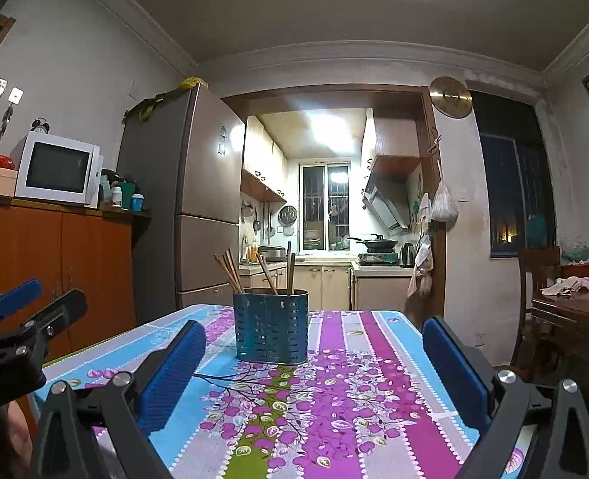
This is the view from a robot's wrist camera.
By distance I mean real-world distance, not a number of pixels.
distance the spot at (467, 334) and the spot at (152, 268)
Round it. Estimated: 194 centimeters.
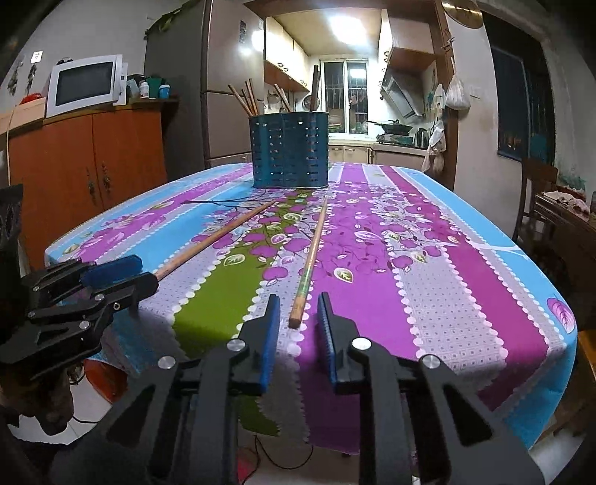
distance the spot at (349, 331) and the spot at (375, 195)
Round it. Estimated: 32 centimeters.
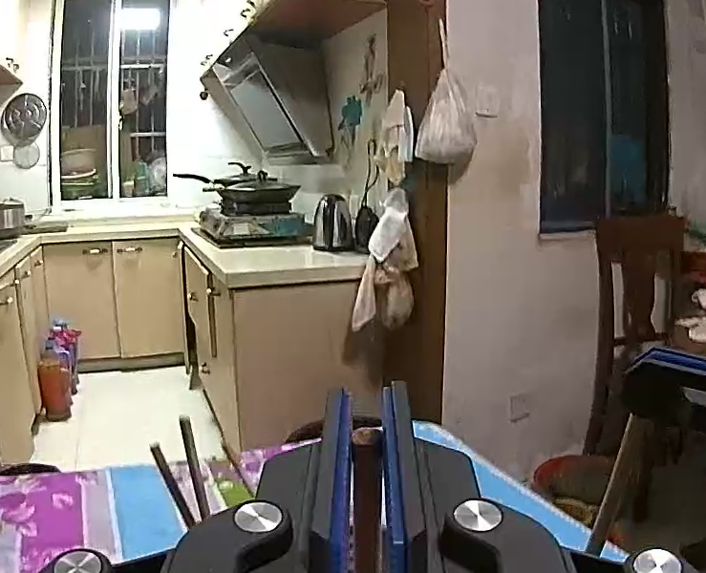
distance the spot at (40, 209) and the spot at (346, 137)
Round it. Estimated: 204 centimeters.
